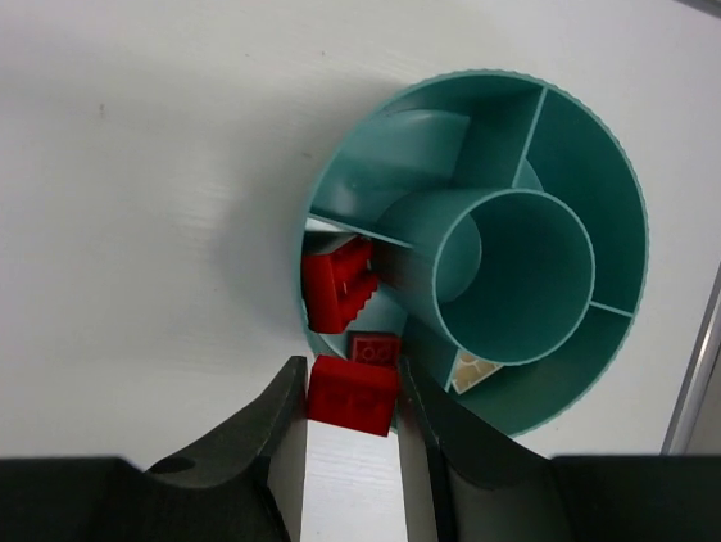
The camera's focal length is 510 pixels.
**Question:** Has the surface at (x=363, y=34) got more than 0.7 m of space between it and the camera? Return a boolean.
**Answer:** False

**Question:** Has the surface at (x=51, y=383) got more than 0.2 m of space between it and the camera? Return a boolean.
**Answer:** True

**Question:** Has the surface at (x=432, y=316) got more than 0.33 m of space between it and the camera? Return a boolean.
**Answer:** False

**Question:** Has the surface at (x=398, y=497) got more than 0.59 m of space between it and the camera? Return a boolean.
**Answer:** False

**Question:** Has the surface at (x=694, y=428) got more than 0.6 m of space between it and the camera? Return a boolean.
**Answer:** False

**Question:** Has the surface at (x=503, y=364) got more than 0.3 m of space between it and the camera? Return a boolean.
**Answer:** False

